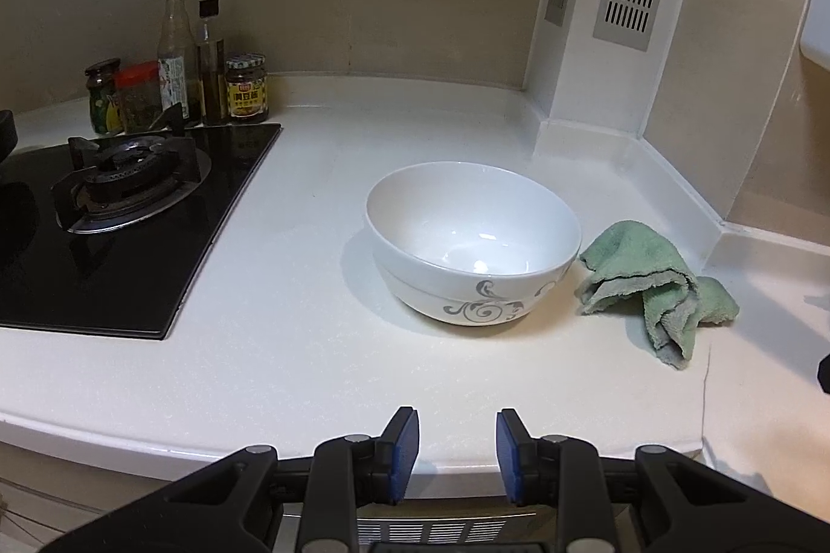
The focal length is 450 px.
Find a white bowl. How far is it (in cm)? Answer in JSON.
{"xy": [473, 243], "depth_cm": 39.7}
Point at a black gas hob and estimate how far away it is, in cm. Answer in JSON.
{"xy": [104, 222], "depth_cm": 35.7}
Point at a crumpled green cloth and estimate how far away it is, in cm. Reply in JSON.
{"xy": [656, 285], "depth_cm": 32.3}
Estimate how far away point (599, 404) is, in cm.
30.4
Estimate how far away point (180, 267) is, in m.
0.34
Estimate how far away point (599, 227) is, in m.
0.49
